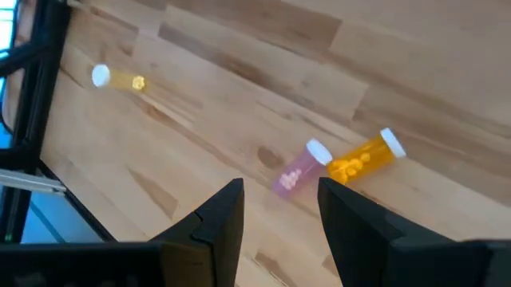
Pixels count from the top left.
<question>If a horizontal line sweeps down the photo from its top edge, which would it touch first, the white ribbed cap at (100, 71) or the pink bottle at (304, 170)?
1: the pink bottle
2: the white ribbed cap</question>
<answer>2</answer>
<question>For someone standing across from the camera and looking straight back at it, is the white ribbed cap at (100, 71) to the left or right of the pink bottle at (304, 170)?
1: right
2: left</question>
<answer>1</answer>
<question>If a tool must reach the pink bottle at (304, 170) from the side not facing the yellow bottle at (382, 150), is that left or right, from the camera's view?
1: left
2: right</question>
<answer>1</answer>
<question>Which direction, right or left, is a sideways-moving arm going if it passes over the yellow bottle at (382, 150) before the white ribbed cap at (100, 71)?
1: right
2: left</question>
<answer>2</answer>
